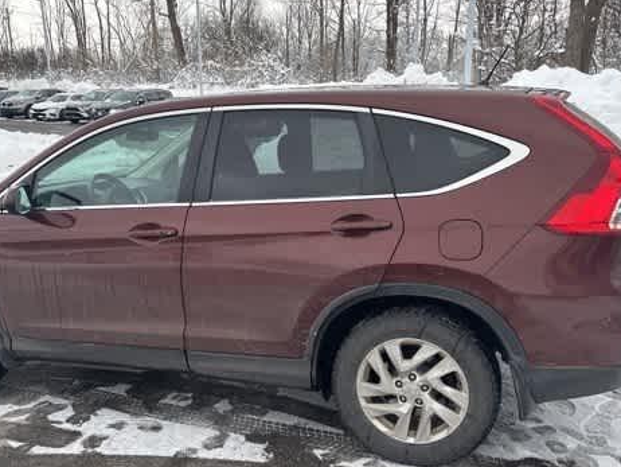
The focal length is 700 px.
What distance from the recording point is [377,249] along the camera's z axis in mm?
3156

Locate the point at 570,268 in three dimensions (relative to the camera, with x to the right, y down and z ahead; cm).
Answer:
(110, 15, 301)

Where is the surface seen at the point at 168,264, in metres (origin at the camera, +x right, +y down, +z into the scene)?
(-0.71, 0.16, 3.50)

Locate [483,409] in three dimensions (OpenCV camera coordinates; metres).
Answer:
(0.78, 0.80, 3.18)

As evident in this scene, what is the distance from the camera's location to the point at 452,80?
31067 millimetres

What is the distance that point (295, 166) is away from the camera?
133 inches

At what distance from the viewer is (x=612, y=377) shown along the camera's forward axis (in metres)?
3.07

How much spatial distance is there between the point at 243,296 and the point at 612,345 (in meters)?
1.67

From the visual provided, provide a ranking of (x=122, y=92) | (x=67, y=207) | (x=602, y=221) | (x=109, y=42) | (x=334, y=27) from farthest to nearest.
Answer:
(x=109, y=42), (x=334, y=27), (x=122, y=92), (x=67, y=207), (x=602, y=221)

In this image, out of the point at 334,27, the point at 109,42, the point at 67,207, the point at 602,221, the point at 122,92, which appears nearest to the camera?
the point at 602,221

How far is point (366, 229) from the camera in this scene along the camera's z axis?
3.18 m

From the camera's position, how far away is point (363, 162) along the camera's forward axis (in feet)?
10.7

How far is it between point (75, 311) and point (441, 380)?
197 centimetres

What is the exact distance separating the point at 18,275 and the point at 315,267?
1.75m

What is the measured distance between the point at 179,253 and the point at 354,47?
1741 inches

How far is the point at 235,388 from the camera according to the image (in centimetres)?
423

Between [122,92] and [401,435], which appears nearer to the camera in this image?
[401,435]

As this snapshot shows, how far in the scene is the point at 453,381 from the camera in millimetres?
3221

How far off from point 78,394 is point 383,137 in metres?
2.42

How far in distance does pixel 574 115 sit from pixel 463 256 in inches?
32.1

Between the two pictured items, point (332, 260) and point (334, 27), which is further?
point (334, 27)

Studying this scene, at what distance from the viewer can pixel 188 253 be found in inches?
136

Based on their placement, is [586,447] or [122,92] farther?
[122,92]
